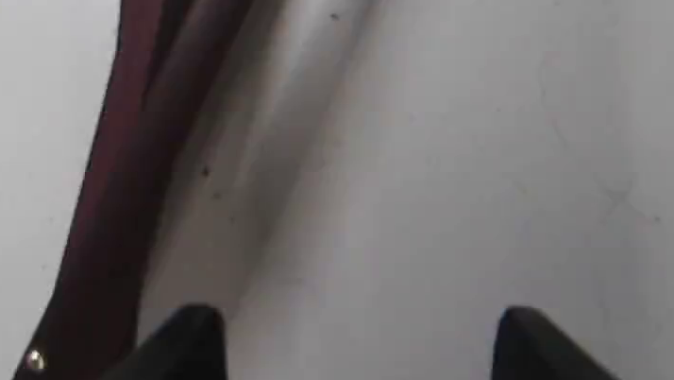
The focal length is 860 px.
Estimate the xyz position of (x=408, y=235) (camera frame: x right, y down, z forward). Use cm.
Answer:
(1.5, 0.9, 17.4)

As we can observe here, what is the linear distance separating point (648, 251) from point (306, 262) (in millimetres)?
71

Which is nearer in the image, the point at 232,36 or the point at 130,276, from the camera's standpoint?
the point at 232,36

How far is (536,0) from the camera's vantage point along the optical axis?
15.7cm

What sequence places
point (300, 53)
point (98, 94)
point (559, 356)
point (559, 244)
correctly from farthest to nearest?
point (98, 94) → point (300, 53) → point (559, 244) → point (559, 356)

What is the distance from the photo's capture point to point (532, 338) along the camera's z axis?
102 millimetres

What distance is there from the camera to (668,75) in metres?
0.15

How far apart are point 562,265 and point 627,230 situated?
0.01m

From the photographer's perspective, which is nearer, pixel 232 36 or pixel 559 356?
pixel 559 356

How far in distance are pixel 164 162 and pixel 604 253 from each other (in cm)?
9.1

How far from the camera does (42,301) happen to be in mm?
222

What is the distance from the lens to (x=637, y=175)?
15.3 centimetres

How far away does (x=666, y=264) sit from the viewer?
0.15m

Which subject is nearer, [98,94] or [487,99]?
[487,99]

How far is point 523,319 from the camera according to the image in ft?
0.36

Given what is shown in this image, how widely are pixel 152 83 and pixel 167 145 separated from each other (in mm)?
13

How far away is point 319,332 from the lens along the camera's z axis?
0.19 meters

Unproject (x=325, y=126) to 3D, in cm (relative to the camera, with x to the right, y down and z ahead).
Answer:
(-0.3, -1.4, 18.0)

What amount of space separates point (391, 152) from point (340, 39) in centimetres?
2.6

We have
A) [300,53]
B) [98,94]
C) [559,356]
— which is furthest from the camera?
[98,94]

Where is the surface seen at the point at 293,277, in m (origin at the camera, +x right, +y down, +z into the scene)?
(-0.010, 0.019, 0.187)

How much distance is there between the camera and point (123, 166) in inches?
6.90

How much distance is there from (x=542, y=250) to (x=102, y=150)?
0.09 meters
